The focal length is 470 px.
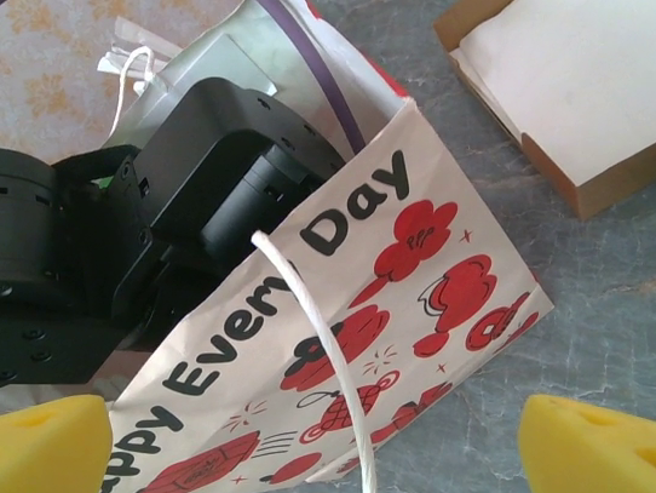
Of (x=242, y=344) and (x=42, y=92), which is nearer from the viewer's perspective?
(x=242, y=344)

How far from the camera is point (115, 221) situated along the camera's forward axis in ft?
0.573

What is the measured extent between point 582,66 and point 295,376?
32.8 centimetres

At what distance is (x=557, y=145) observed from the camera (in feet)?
1.160

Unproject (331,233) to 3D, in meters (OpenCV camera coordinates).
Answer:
(0.001, -0.004, 0.158)

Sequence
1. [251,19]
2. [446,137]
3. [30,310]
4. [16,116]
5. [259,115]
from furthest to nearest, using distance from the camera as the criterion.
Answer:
[16,116]
[446,137]
[251,19]
[259,115]
[30,310]

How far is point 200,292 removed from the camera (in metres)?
0.189

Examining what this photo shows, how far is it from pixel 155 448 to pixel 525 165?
33.8 centimetres

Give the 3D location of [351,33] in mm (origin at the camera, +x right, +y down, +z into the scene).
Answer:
(27, -250, 551)

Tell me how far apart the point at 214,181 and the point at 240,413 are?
10.2 cm

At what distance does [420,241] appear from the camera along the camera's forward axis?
0.609 ft

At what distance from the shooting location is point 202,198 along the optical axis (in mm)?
163

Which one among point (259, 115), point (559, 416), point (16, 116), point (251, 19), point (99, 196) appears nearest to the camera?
point (559, 416)

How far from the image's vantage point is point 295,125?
0.191m

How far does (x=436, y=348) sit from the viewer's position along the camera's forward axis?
268mm

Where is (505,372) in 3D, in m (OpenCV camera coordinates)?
(0.126, 0.090, 0.342)

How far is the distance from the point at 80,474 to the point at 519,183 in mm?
373

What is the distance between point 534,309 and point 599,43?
0.218m

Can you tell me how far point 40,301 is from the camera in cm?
14.6

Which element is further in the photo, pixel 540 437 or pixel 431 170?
pixel 431 170

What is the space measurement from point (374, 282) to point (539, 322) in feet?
0.682

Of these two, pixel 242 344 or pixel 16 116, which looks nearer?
pixel 242 344

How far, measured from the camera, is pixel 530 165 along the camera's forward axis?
1.263 feet
